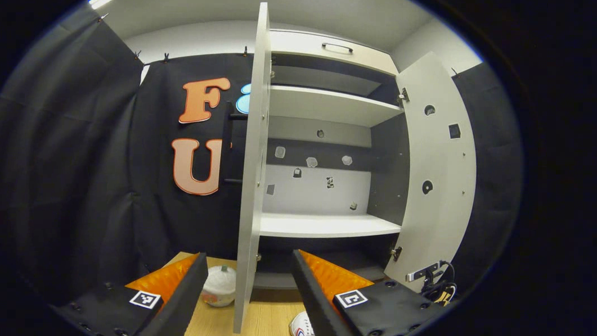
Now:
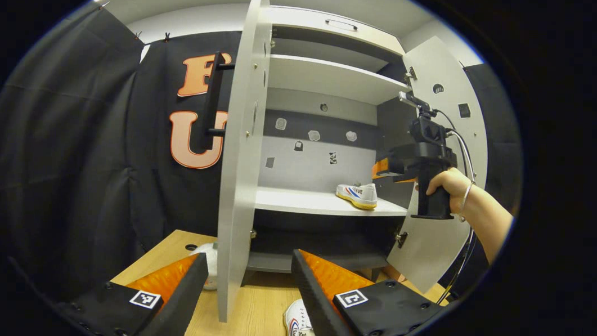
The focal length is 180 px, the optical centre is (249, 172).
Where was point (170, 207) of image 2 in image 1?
[173, 232]
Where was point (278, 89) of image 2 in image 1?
[277, 117]
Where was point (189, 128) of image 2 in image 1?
[191, 155]
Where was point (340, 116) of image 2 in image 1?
[335, 141]
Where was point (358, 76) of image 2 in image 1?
[353, 103]
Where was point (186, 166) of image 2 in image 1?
[189, 192]
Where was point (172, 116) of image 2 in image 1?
[174, 143]
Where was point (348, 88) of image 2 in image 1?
[343, 114]
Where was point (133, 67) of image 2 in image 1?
[133, 89]
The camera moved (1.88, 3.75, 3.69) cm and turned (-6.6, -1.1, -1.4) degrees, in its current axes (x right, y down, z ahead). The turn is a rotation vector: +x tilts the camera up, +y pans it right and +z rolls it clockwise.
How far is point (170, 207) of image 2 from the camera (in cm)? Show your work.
Same point in image 1: (173, 232)
Lens distortion: too large to triangulate
Estimated depth ~ 86.4 cm
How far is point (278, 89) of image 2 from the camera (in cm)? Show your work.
Same point in image 1: (277, 117)
Lens distortion: too large to triangulate
Estimated depth ~ 61.1 cm
